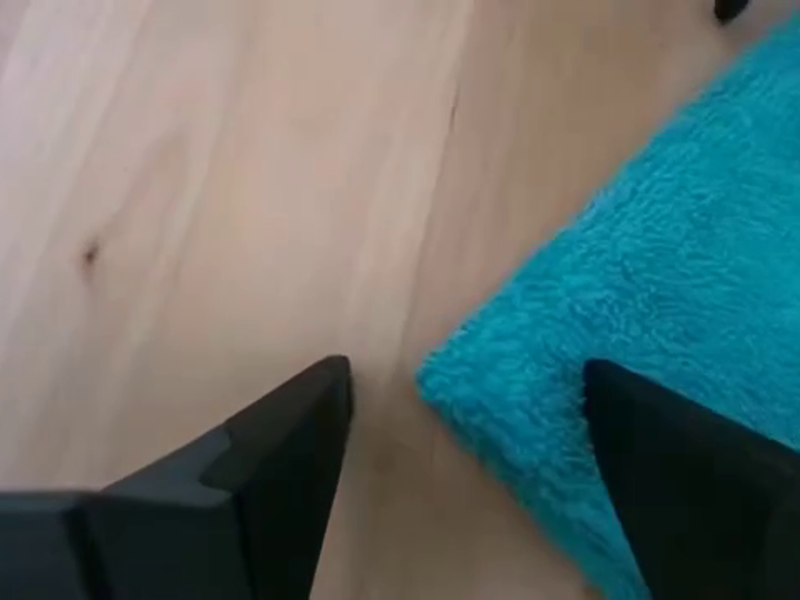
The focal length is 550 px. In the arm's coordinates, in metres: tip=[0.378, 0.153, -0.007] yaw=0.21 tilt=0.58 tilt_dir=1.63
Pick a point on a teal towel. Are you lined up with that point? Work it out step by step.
Teal towel: pixel (745, 274)
Spot straight below the gripper: (476, 393)
Gap right in the image ≈ 0.059 m
Gap up in the image ≈ 0.025 m
Image right, in the arm's axes = (cos(yaw), sin(yaw)) = (cos(0.21), sin(0.21)) = (0.978, 0.208)
Image up, in the arm's axes = (-sin(yaw), cos(yaw)) = (-0.208, 0.978)
Move = gap right × image right + gap up × image up = 0.059 × (0.978, 0.208) + 0.025 × (-0.208, 0.978) = (0.053, 0.037) m
Target = tip + move = (0.378, 0.153) + (0.053, 0.037) = (0.431, 0.190) m
Distance to move = √(0.053² + 0.037²) = 0.065 m
Lined up (within 0.02 m)? 0.065 ≥ 0.02, so no
